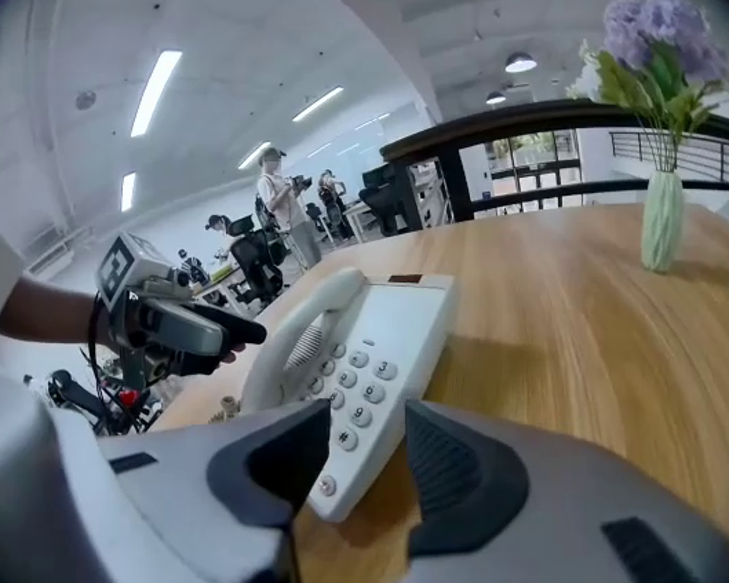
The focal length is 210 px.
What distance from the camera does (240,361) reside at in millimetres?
339

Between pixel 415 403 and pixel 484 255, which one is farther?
pixel 484 255

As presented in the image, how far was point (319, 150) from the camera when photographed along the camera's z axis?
4.482 m

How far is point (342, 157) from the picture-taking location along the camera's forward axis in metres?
4.486

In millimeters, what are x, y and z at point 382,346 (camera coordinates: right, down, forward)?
(15, 45, 165)

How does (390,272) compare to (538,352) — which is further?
(390,272)

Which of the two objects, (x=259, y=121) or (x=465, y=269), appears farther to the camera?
(x=259, y=121)

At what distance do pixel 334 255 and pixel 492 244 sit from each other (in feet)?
1.621

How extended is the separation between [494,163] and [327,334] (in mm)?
7071

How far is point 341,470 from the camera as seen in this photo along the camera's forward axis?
10.9 cm

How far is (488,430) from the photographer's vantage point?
0.201 feet

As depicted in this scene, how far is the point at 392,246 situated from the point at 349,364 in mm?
438

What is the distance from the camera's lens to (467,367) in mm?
173

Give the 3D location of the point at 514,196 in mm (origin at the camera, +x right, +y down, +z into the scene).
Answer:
(426, -273, 488)

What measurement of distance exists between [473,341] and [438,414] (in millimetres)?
139

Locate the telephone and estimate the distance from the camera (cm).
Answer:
(363, 354), 16.7 cm

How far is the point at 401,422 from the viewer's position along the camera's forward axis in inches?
4.94

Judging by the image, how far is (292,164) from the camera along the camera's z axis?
4.793 m
